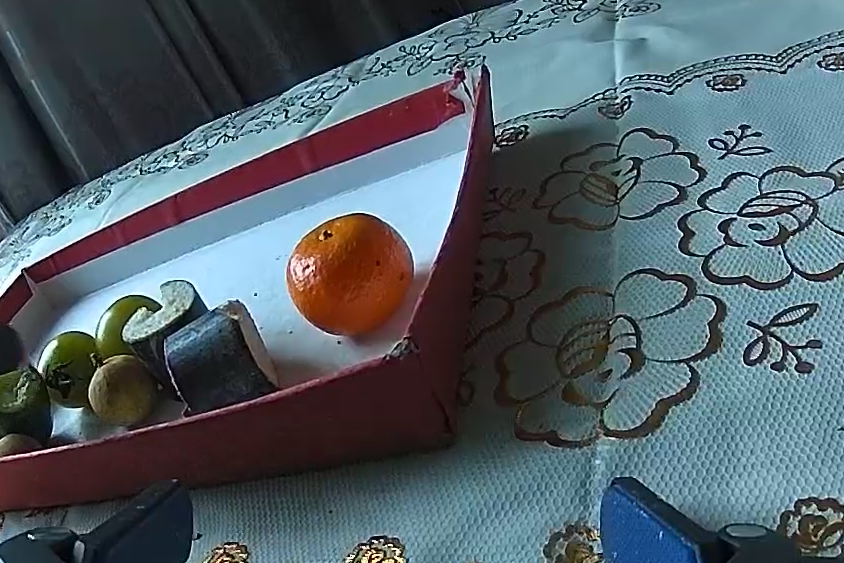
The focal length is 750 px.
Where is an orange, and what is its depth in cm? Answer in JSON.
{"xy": [351, 271], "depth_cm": 24.8}
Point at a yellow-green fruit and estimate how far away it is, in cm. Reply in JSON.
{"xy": [123, 393], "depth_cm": 27.8}
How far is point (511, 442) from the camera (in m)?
0.194
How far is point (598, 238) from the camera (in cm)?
24.9
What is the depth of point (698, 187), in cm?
24.6
